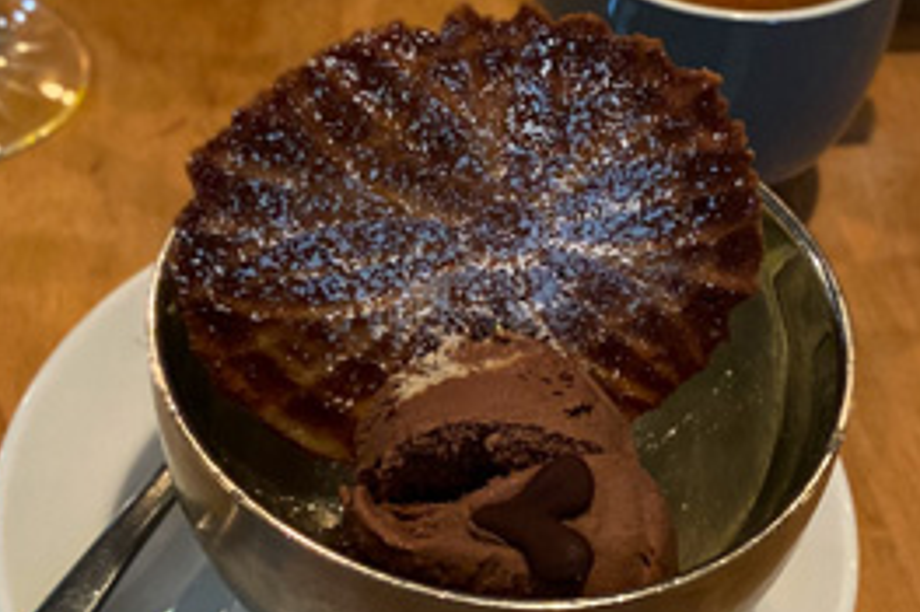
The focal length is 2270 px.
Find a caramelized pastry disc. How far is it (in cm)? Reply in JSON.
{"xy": [463, 218], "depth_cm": 40.9}
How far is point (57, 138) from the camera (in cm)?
52.7
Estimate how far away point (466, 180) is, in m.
0.41
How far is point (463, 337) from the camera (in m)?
0.40
